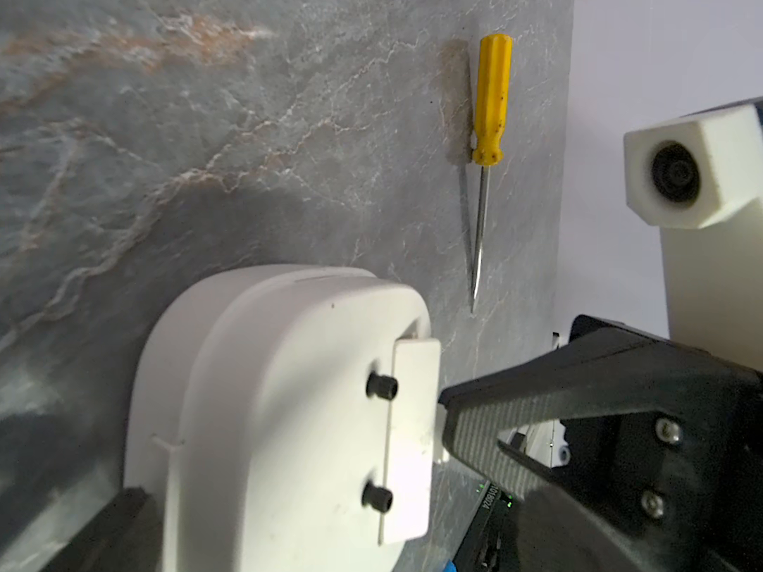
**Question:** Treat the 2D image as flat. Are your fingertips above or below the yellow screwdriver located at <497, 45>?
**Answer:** below

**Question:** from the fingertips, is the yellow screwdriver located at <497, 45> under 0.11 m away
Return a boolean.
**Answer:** false

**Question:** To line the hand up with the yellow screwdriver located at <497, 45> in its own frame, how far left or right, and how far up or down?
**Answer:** right: 0.091 m and up: 0.061 m

